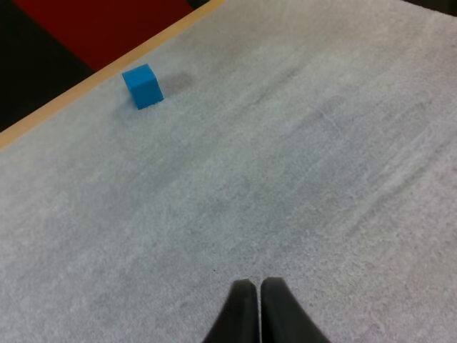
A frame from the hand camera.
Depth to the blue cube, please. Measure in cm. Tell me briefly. 58.2 cm.
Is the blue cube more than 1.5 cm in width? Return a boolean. True
